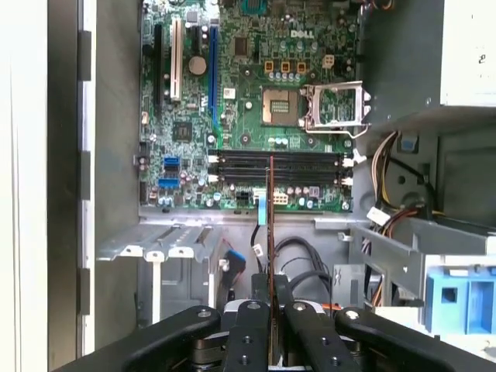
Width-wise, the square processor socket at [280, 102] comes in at 40 mm.
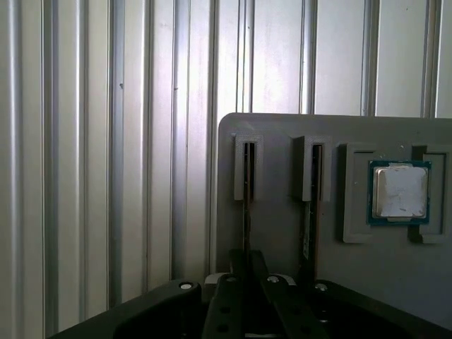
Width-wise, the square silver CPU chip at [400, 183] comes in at 32 mm.
